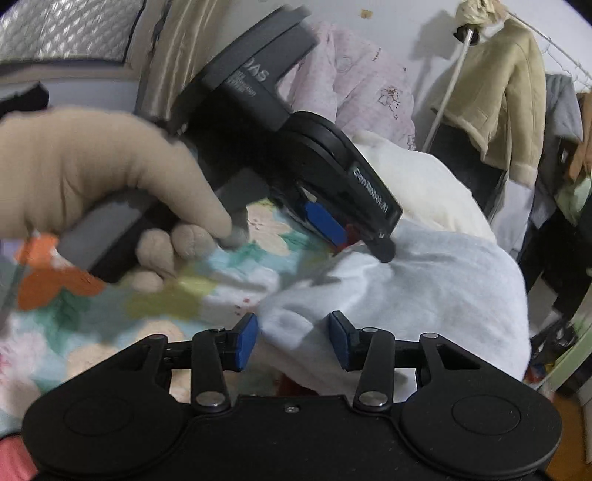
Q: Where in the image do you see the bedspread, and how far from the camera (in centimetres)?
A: (155,303), 27.9 centimetres
